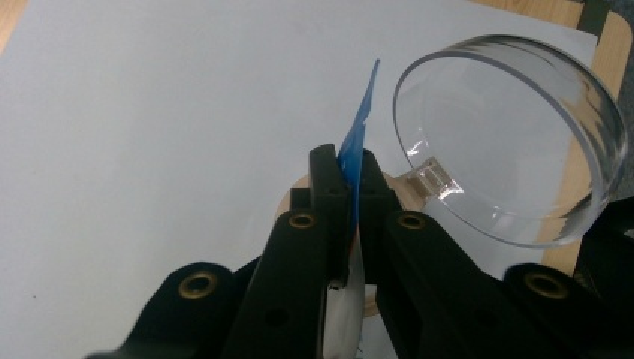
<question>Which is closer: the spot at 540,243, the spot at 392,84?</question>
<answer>spot at 540,243</answer>
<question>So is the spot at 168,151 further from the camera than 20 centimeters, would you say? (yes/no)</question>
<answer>Yes</answer>
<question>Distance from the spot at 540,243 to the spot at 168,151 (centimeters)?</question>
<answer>26.7</answer>
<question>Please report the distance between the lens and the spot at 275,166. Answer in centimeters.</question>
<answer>27.1</answer>
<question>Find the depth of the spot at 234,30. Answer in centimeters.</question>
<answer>29.2</answer>
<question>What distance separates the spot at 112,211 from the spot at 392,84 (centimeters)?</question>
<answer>26.0</answer>
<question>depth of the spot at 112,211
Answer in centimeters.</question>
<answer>27.1</answer>
